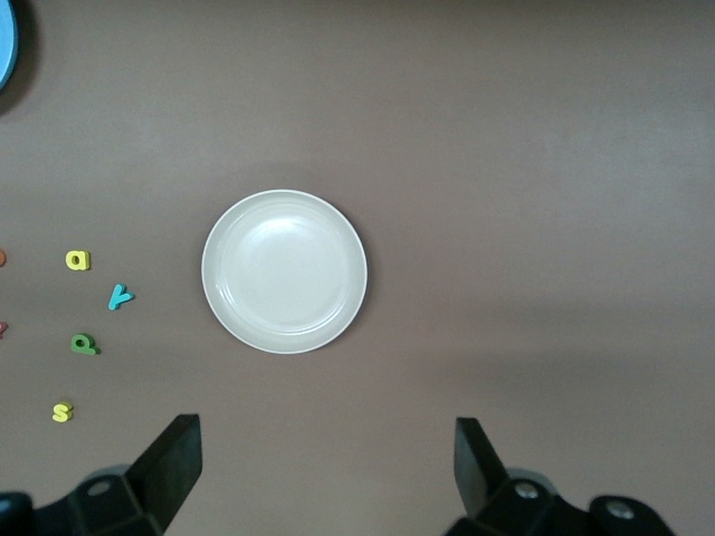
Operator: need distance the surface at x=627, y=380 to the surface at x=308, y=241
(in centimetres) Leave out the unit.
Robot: 43.9
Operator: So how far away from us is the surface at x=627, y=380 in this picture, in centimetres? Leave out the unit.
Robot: 54.5
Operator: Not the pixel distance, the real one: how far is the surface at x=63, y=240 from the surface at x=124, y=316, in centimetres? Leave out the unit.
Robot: 12.1
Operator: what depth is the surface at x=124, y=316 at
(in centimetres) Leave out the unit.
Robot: 55.4
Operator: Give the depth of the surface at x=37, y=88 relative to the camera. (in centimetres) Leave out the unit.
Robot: 51.7
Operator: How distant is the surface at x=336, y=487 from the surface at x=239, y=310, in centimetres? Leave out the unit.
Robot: 27.2
